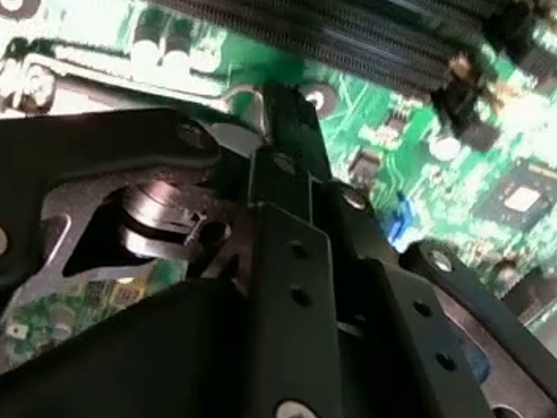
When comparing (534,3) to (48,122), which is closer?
(48,122)

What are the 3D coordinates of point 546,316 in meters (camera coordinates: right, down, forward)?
(0.093, 0.037, 0.226)

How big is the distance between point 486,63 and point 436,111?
0.051ft

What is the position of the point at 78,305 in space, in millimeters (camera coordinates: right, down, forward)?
(-66, 31, 202)

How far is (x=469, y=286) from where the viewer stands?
0.12m

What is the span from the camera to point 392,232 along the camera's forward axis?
16.8 centimetres

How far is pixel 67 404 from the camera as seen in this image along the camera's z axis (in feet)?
0.20

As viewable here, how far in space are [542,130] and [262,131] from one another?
3.12 inches

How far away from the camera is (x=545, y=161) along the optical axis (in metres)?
0.18

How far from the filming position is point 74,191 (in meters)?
0.09

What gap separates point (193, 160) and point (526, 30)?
7.7 cm

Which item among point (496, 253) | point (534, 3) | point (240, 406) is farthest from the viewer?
point (496, 253)

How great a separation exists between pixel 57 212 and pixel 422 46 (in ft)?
0.30

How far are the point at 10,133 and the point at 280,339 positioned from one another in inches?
1.91

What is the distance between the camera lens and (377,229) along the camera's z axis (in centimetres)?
12.2

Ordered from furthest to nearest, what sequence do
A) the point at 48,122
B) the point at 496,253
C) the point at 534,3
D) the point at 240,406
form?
the point at 496,253, the point at 534,3, the point at 48,122, the point at 240,406

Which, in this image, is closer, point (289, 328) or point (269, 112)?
point (289, 328)

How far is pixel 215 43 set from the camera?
14.2 centimetres

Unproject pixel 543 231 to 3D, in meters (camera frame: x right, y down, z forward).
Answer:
(0.080, 0.006, 0.196)

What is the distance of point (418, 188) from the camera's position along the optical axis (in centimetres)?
17.9

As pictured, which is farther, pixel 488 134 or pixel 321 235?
pixel 488 134

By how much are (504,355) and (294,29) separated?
7.7 cm

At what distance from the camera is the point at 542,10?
0.13 m
